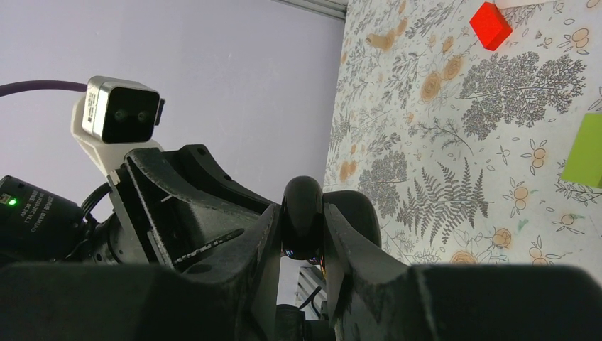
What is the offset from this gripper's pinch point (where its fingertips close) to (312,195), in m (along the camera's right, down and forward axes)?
(0.005, -0.008, 0.007)

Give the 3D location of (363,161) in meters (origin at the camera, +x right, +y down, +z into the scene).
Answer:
(0.111, -0.023, 0.577)

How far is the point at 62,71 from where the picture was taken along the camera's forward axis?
696 mm

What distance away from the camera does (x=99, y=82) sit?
205 millimetres

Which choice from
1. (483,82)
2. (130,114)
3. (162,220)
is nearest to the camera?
(162,220)

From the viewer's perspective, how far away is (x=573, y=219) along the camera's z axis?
0.738 feet

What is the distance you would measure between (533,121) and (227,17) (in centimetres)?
75.8

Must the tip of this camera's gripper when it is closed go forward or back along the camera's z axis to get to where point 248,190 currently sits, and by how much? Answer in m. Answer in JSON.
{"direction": "forward", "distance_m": 0.074}

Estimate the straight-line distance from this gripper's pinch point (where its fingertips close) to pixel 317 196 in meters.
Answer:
0.014

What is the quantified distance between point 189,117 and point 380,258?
2.532ft

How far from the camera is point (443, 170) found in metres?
0.366

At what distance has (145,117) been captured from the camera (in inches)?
9.09

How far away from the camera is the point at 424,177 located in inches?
15.61

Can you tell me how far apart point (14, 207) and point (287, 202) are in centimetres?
18.6

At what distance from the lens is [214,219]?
0.619 ft

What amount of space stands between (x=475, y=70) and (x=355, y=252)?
337 mm

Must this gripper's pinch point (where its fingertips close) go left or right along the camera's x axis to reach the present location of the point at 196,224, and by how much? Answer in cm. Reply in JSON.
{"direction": "left", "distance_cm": 6.7}

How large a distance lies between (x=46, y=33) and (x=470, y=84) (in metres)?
0.872

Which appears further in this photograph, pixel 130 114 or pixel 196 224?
pixel 130 114

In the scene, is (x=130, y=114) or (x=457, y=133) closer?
(x=130, y=114)

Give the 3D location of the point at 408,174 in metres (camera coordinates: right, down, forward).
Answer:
(0.147, 0.001, 0.432)

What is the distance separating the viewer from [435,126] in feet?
1.283

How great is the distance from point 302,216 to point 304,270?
70.9 centimetres

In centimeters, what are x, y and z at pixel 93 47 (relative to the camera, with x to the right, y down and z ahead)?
(-49.5, -29.6, 71.3)

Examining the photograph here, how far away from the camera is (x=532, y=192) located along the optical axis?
25.7 centimetres

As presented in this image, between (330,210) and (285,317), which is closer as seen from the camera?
(330,210)

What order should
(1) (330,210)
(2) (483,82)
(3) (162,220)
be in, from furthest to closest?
(2) (483,82)
(3) (162,220)
(1) (330,210)
